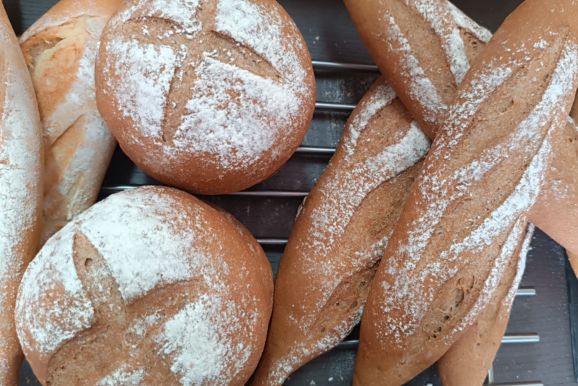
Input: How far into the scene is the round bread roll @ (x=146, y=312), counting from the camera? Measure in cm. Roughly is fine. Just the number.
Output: 34
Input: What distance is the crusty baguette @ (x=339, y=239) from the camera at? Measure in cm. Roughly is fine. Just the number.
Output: 41
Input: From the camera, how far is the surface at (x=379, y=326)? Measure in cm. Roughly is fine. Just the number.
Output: 40
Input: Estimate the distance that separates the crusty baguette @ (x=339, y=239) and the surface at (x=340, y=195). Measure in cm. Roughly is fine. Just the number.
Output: 3
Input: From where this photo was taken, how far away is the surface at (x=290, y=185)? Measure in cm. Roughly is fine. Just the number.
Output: 47
